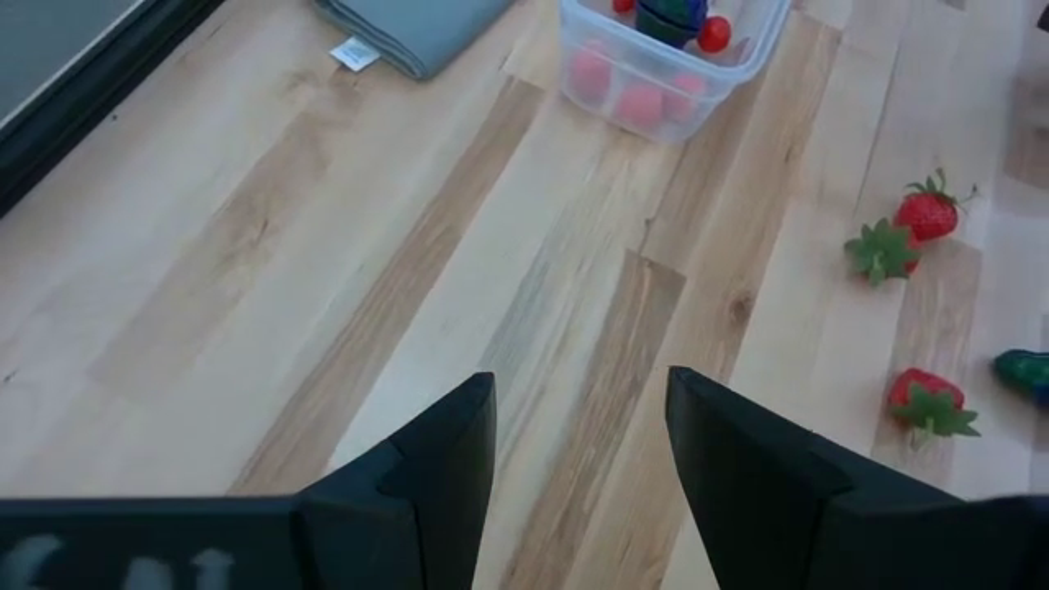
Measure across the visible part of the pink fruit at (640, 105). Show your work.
Actual size ≈ 2.6 cm
Edge pixels: (620, 98), (660, 112)
Size in the image = √((660 − 620)² + (112 − 98)²) = 42 px
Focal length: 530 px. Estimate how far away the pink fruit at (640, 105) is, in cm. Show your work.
Distance from the camera = focal length × actual size / size in the image = 530 × 2.6 / 42 = 32.8 cm
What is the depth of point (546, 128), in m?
0.349
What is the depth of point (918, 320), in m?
0.329
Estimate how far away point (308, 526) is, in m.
0.037
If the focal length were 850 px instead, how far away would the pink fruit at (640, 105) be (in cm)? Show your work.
Distance from the camera = focal length × actual size / size in the image = 850 × 2.6 / 42 = 52.6 cm
